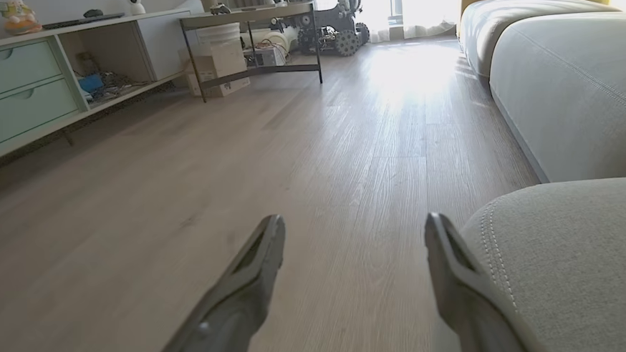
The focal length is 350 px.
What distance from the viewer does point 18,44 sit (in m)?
1.354

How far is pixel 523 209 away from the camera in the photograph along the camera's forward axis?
0.277 metres

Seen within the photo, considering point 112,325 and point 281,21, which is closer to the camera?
point 112,325

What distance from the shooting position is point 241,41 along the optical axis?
2.495m

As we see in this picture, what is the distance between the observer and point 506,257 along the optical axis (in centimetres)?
24.6

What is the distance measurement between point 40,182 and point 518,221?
1647 millimetres

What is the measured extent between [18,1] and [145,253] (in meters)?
1.423

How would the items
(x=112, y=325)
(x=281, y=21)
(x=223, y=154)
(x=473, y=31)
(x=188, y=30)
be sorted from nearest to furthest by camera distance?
(x=112, y=325)
(x=223, y=154)
(x=473, y=31)
(x=188, y=30)
(x=281, y=21)

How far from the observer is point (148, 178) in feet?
4.239

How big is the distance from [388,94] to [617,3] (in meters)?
1.002

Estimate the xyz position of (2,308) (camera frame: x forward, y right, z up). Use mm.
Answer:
(812, -654, -279)

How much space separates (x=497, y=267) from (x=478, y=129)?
1.078 metres

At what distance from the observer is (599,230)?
8.88 inches

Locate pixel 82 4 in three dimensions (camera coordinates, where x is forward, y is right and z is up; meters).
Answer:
(1.962, -1.208, 0.903)

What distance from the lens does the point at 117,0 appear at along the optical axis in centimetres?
217.4

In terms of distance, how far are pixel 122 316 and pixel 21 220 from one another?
70.6 cm

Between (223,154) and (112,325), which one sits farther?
(223,154)

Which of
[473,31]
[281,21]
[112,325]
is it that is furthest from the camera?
[281,21]

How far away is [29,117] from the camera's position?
55.40 inches

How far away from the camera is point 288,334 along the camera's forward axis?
60.8 cm

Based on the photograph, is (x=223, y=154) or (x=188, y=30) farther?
(x=188, y=30)

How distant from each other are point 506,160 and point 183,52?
73.84 inches

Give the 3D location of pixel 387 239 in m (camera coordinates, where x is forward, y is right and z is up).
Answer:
(0.773, 0.164, -0.140)
